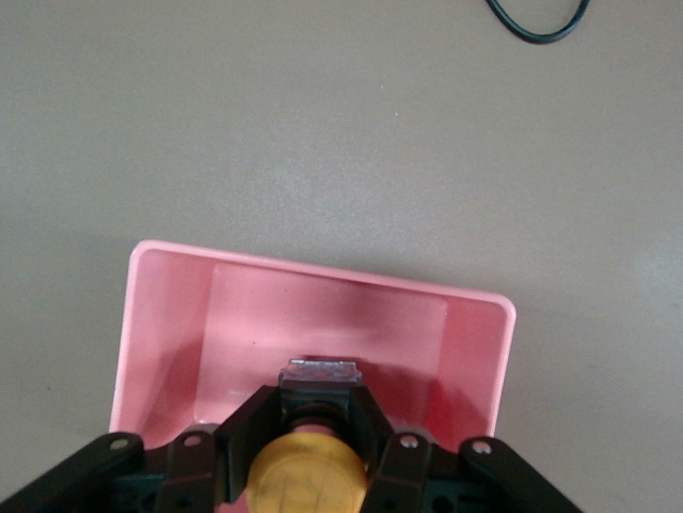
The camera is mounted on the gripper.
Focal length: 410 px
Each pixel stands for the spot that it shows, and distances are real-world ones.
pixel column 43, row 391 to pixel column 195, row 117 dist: 0.173 meters
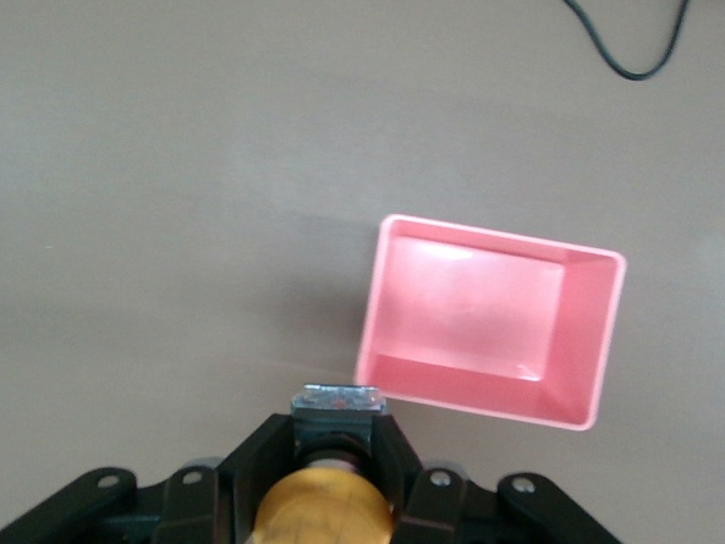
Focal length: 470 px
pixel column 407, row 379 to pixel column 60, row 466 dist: 0.282 meters
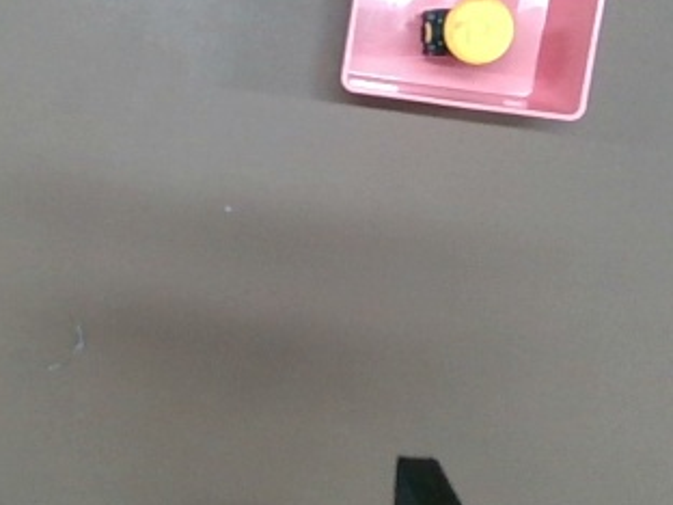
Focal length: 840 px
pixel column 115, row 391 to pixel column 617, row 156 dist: 0.382 meters
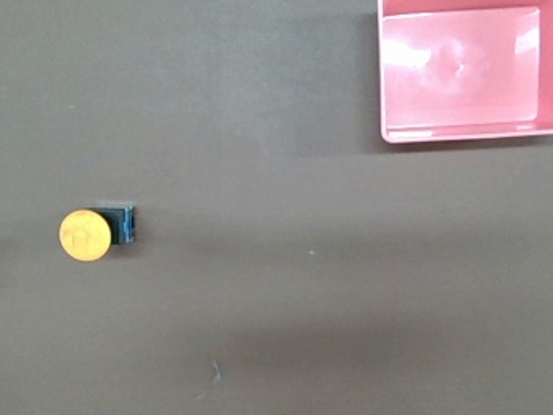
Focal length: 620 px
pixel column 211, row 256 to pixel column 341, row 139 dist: 0.150 meters
